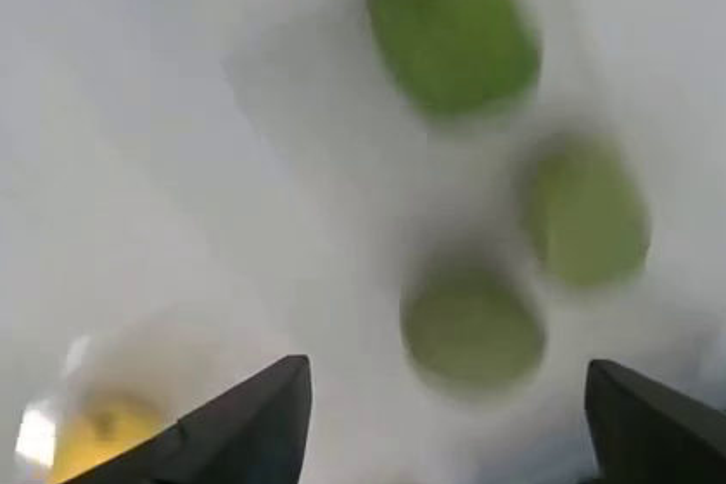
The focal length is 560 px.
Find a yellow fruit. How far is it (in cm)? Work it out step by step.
Position in the image: (116, 422)
Endpoints: (55, 451), (148, 404)
Span in pixels = √((148 − 55)² + (451 − 404)²) = 104 px
Actual span ≈ 4.4 cm
Depth = focal length × actual span / span in pixels = 560 × 4.4 / 104 = 23.7 cm
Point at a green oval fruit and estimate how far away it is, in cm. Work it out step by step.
Position in the image: (474, 336)
Endpoints: (432, 372), (512, 293)
Span in pixels = √((512 − 432)² + (372 − 293)²) = 112 px
Actual span ≈ 4.1 cm
Depth = focal length × actual span / span in pixels = 560 × 4.1 / 112 = 20.5 cm
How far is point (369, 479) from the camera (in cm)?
30.7
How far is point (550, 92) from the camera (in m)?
0.194
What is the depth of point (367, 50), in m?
0.176
